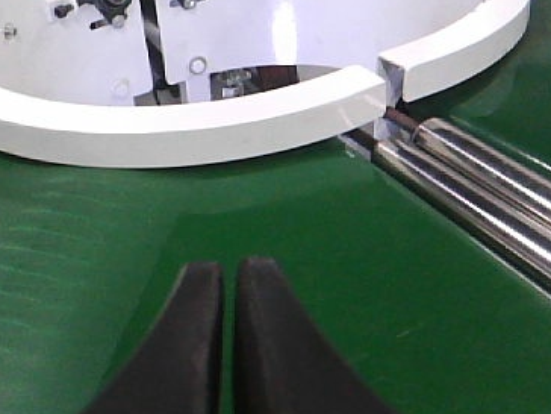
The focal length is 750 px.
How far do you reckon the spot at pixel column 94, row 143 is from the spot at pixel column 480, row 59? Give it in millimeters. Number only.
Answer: 333
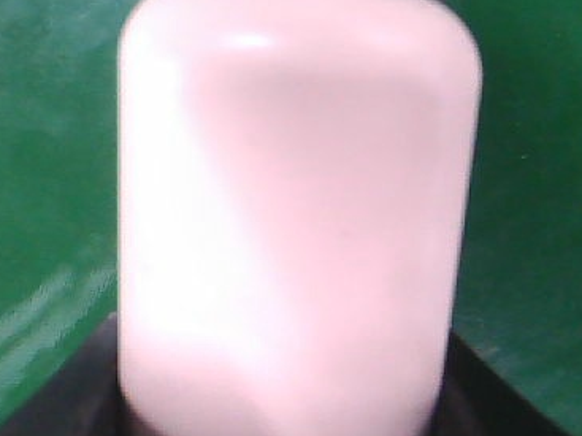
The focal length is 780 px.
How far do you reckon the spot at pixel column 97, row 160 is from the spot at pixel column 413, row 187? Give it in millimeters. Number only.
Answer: 154
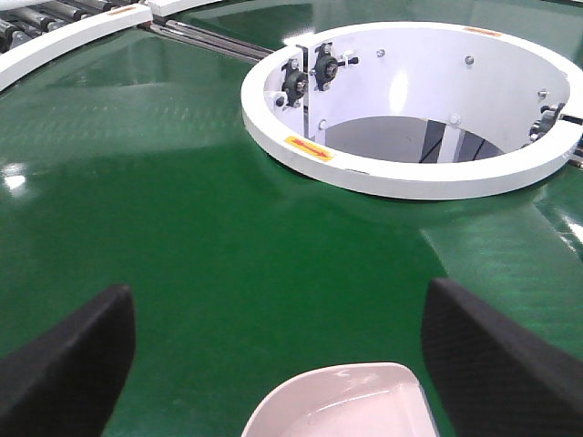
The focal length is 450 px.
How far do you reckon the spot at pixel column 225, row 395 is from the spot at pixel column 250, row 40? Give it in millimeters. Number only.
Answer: 907
